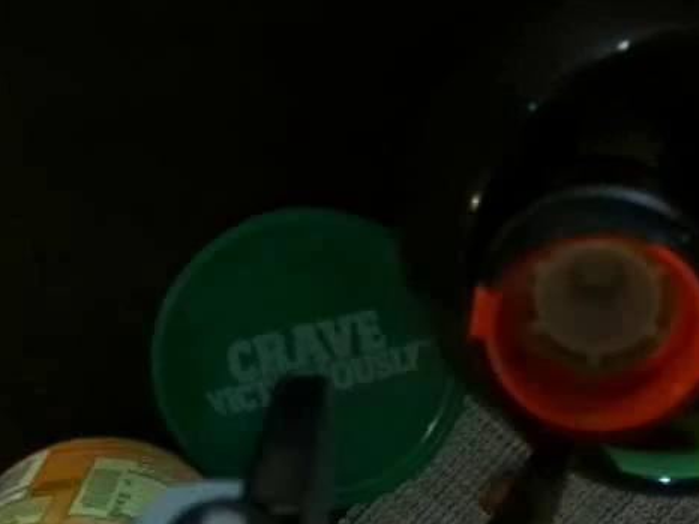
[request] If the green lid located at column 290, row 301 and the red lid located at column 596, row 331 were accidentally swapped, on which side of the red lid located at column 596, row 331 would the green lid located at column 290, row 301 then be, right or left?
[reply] Right.
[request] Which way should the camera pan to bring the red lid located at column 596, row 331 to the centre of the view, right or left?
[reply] Right.
